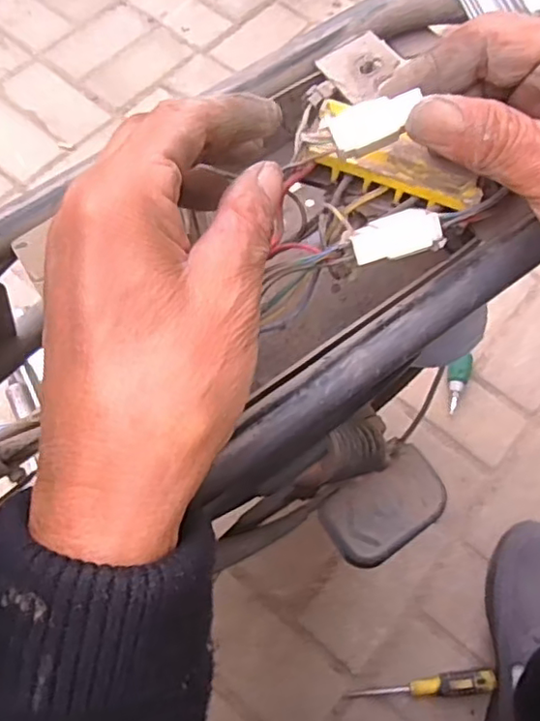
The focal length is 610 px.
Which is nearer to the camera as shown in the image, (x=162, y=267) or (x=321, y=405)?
(x=162, y=267)

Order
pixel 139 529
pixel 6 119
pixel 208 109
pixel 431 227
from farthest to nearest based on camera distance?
1. pixel 6 119
2. pixel 431 227
3. pixel 208 109
4. pixel 139 529

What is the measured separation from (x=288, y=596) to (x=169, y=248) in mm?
647

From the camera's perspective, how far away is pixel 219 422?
0.170 meters

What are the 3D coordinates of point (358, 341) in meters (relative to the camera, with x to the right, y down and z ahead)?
(0.037, -0.008, 0.252)

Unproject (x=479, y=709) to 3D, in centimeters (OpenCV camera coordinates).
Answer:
(23.5, 39.0, 69.8)

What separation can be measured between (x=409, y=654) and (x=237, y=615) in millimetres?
206

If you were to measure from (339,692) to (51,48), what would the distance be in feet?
3.603

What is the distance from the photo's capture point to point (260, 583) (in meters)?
0.739

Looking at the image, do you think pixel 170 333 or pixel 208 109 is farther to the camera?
pixel 208 109

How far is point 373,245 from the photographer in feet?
0.763

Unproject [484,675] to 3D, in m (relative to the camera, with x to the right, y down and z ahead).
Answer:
(0.238, 0.348, 0.688)

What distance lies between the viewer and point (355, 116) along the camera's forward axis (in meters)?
0.216

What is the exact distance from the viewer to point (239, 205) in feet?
0.643

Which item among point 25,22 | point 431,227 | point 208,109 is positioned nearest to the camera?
point 208,109

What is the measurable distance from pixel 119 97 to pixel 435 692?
990 millimetres

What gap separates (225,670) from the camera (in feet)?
2.303

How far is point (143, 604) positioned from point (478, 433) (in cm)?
73.4

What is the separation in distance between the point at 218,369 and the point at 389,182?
0.411 ft

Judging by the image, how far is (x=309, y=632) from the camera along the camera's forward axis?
2.385ft

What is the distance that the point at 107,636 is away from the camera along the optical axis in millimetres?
151

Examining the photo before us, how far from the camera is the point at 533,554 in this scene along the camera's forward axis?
28.17 inches
